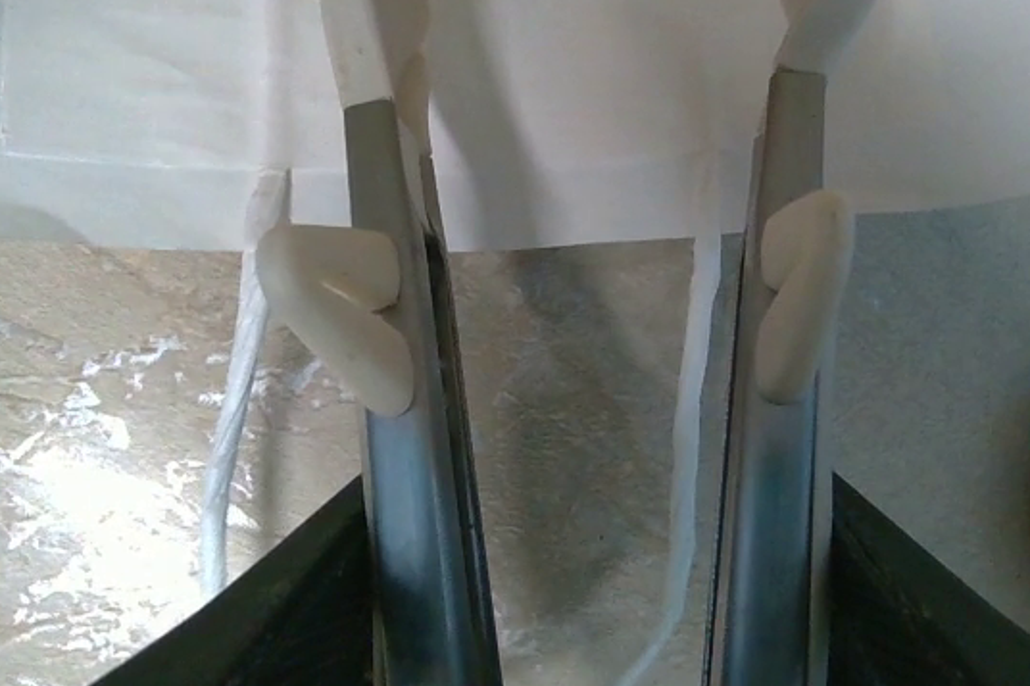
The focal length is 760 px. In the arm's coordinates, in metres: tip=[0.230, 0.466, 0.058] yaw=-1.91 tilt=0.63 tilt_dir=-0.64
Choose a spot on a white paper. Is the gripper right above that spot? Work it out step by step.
White paper: at (602, 39)
Going straight down, the gripper lands at: (543, 449)
Offset right in the image ≈ 0.012 m
Offset up in the image ≈ 0.078 m
Image right, in the arm's axes = (cos(yaw), sin(yaw)) = (cos(-1.91), sin(-1.91)) = (-0.333, -0.943)
Image up, in the arm's axes = (-sin(yaw), cos(yaw)) = (0.943, -0.333)
Move = offset right × image right + offset up × image up = 0.012 × (-0.333, -0.943) + 0.078 × (0.943, -0.333) = (0.070, -0.037) m
Target = tip + move = (0.230, 0.466) + (0.070, -0.037) = (0.300, 0.429) m
Length of the move = √(0.070² + (-0.037)²) = 0.079 m
Lined up (within 0.02 m)? 0.079 ≥ 0.02, so no
